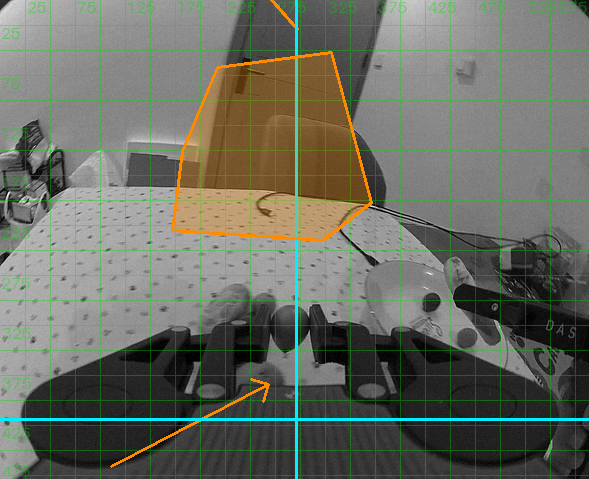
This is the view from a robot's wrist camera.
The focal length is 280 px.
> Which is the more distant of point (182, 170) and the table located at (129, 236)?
Point (182, 170).
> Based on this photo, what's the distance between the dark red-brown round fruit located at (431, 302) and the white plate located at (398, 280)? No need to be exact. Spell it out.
Fifty-four millimetres.
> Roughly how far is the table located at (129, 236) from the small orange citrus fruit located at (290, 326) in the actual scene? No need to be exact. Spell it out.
Two hundred eighty-five millimetres.
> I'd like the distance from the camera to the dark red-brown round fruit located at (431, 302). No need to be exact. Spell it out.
Three hundred sixteen millimetres.
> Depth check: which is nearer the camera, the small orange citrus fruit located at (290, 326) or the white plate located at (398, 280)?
The small orange citrus fruit.
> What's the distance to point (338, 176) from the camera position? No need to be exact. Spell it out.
Seven hundred seventy-nine millimetres.
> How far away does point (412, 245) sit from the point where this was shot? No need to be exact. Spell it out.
Five hundred five millimetres.
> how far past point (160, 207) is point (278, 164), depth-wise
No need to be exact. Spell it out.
One hundred ninety-one millimetres.
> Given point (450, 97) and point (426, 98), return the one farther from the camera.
Point (426, 98).
